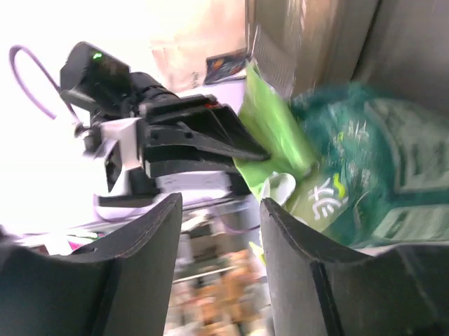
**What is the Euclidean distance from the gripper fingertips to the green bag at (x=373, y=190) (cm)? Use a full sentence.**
Measured at the fingertips, my distance to the green bag at (x=373, y=190) is 13.4 cm.

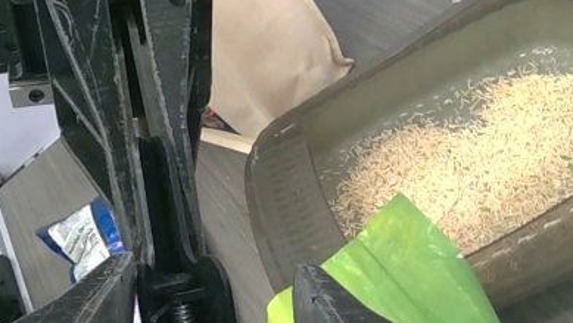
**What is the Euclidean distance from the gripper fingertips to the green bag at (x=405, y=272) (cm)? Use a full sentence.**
Measured at the fingertips, my distance to the green bag is 19.4 cm.

